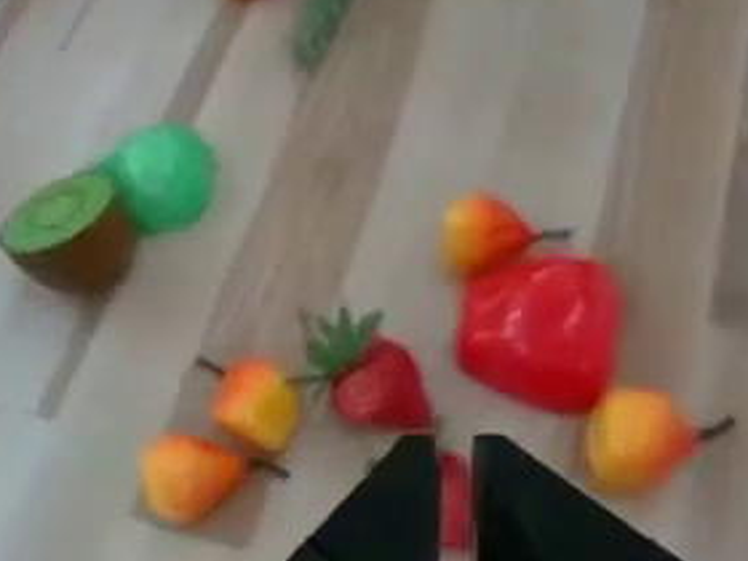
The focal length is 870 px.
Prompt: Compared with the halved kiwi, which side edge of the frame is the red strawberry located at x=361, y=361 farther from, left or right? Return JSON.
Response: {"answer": "left"}

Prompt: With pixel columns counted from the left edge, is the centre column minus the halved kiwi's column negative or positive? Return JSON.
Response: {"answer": "positive"}

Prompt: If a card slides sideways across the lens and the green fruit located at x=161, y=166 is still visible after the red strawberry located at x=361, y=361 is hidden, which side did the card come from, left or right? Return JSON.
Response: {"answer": "right"}

